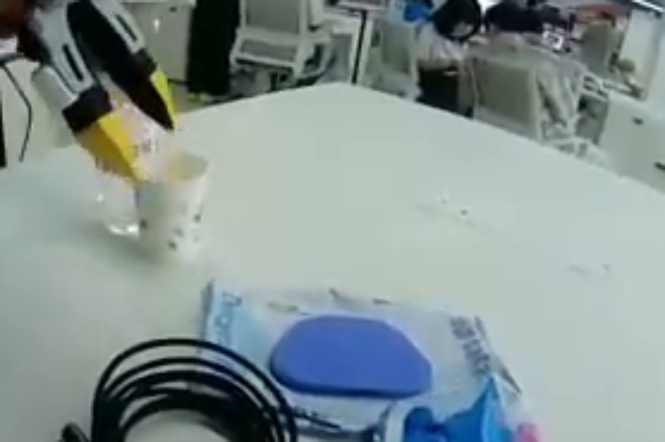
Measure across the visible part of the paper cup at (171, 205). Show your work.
Actual span ~ 5.5 cm
Opposite edges: (137, 205), (202, 205)
Span in the image = 202 - 137 = 65 px
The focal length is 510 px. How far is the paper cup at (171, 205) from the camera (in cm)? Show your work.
Depth = focal length * actual span / span in the image = 510 * 5.5 / 65 = 43.2 cm
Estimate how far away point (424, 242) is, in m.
0.538
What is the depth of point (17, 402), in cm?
26.9
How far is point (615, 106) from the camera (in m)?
2.601
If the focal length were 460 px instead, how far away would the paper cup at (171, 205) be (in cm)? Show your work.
Depth = focal length * actual span / span in the image = 460 * 5.5 / 65 = 38.9 cm
